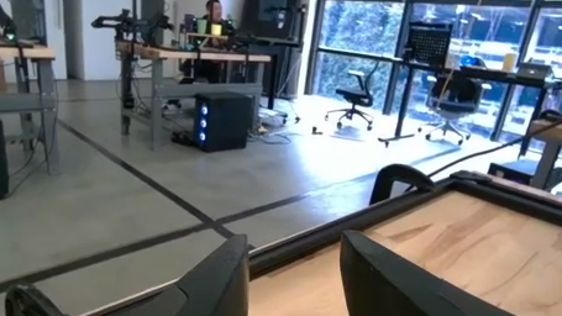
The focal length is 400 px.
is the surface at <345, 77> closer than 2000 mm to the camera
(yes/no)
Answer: no
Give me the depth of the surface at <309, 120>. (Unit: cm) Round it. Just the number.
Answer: 478
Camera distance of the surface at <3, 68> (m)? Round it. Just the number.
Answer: 2.74
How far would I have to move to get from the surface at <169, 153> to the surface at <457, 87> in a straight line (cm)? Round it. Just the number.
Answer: 286
